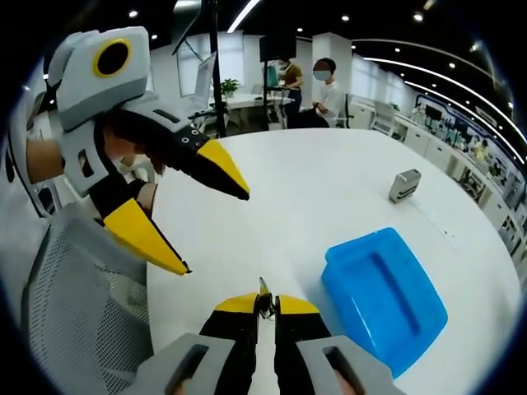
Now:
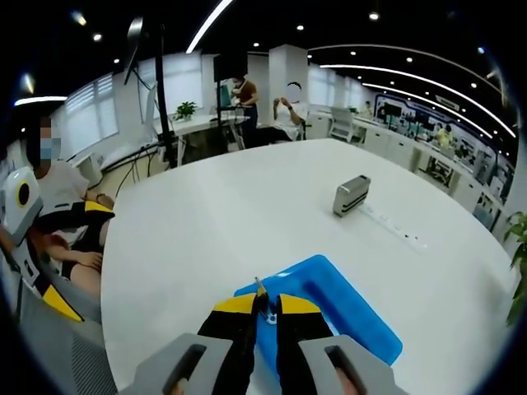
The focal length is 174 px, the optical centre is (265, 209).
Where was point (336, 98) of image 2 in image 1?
[378, 92]
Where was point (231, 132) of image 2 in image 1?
[275, 113]
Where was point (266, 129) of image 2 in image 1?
[308, 114]
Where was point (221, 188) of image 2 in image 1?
[283, 159]
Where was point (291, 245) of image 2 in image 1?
[357, 220]
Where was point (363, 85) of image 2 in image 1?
[405, 83]
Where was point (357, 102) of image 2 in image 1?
[399, 99]
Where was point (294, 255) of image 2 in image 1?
[360, 229]
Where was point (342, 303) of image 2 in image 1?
[403, 274]
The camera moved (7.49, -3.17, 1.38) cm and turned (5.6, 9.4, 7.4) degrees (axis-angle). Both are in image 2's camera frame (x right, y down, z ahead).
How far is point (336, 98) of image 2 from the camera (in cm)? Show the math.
In image 1: (378, 92)
Lens distortion: too large to triangulate
Depth by eye ≈ 423.7 cm
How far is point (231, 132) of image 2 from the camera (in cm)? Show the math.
In image 1: (275, 113)
Lens distortion: too large to triangulate
Depth by eye ≈ 196.6 cm
